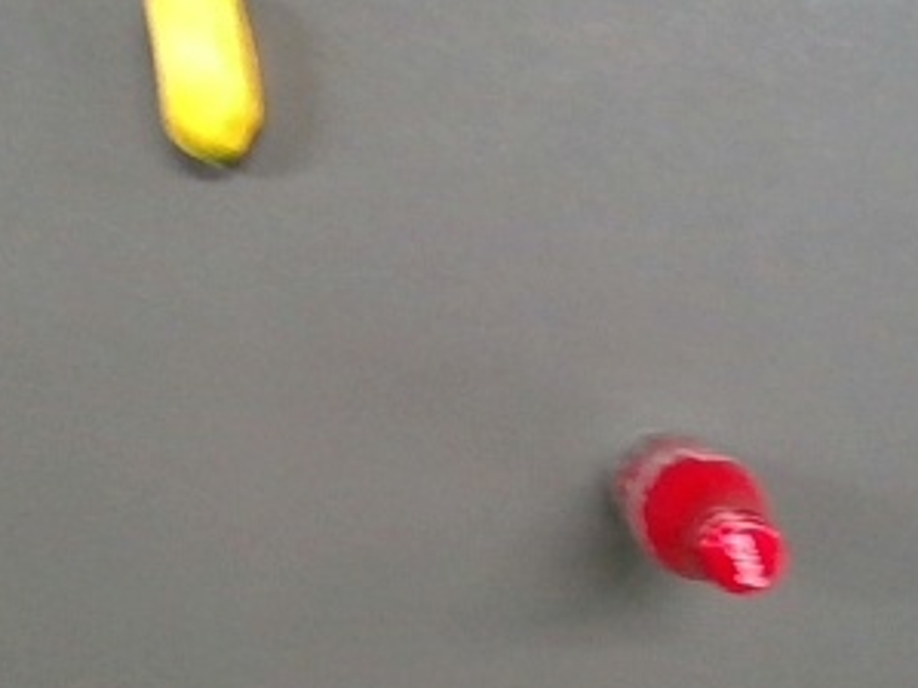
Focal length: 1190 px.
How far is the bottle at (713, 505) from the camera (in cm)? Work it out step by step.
Physical size ≈ 4.9 cm
Endpoints: (659, 560), (748, 471)
Size in pixels = √((748 - 659)² + (560 - 471)²) = 126 px
Distance = focal length × physical size / size in pixels = 1190 × 4.9 / 126 = 46.3 cm
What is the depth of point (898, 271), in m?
0.574
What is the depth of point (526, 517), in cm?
58.6
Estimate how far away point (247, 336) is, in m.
0.571
